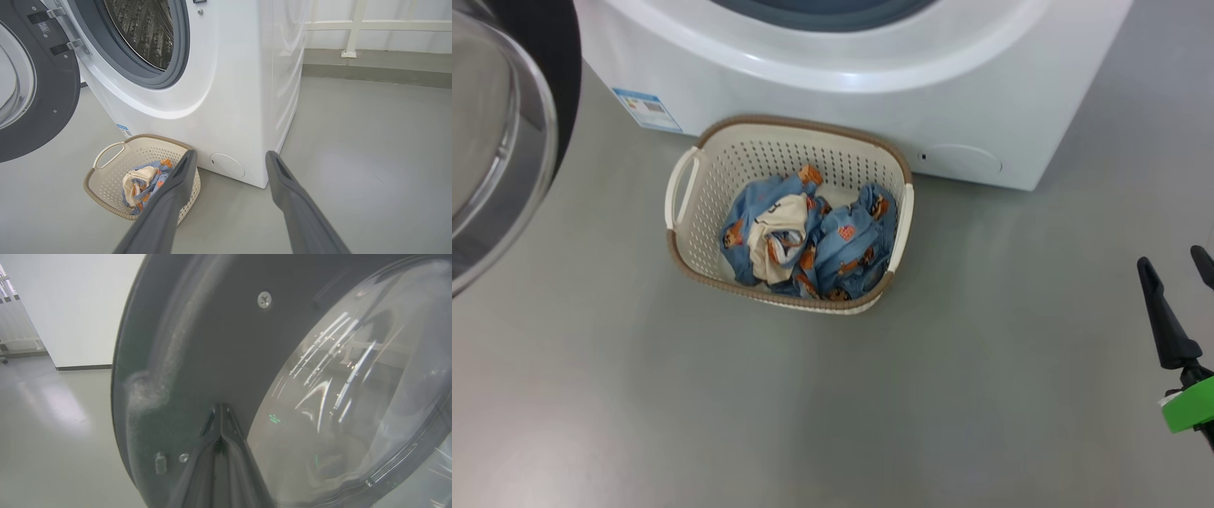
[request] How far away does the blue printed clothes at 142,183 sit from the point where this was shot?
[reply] approximately 0.466 m
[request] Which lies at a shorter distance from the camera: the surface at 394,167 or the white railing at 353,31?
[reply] the surface at 394,167
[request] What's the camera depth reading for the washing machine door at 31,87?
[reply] approximately 0.394 m
